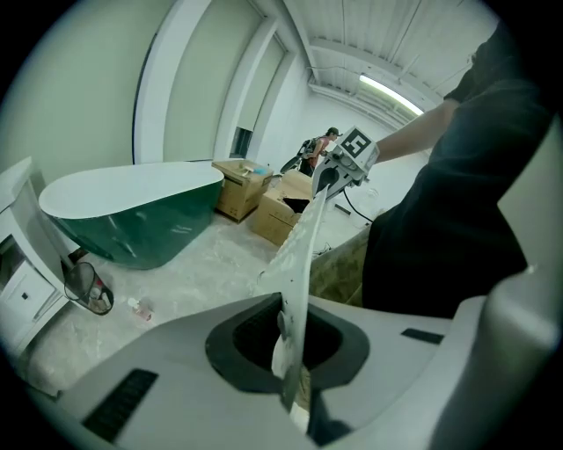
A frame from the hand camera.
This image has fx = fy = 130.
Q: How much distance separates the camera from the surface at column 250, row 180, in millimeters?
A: approximately 1199 mm
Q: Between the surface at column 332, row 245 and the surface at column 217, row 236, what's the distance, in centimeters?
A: approximately 155.6 cm
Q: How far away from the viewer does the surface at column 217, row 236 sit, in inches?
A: approximately 48.5 in
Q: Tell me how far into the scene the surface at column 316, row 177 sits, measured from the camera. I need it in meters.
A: approximately 0.328 m
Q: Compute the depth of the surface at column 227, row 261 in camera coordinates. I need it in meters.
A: approximately 1.058 m
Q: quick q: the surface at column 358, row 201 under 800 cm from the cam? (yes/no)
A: yes
